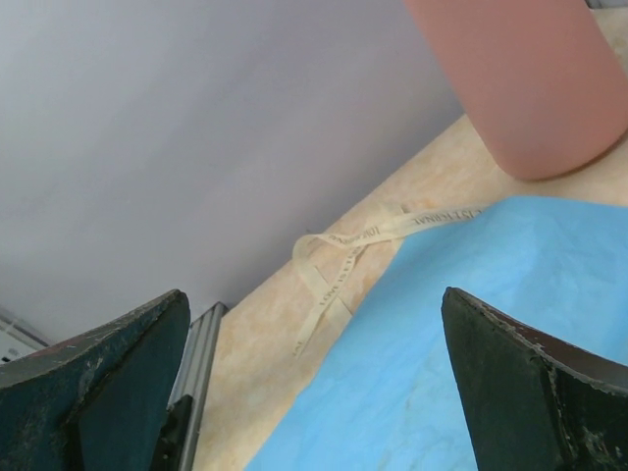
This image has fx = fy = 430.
Measured from the camera, the spot at pixel column 277, row 349 sits behind the spot at pixel column 527, row 318 by 222 millimeters.
Measured from the camera, the spot at pixel column 479, row 205 sits behind the spot at pixel column 576, row 116 by 95 millimeters.
Measured from the camera, the spot at pixel column 115, row 65 sits behind the spot at pixel column 551, row 397 by 513 millimeters.
In the real scene, the spot at pixel column 527, row 318 and the spot at pixel column 576, row 116 are separated by 168 millimeters, point to point.
From the look of it, the spot at pixel column 365, row 398 is 348 millimeters from the camera.
Taking depth into account, the spot at pixel column 277, row 349 and the spot at pixel column 115, row 65 are 444 millimeters apart.
Straight-line distance, the spot at pixel column 551, row 397 to the spot at pixel column 479, row 205: 372 millimeters.
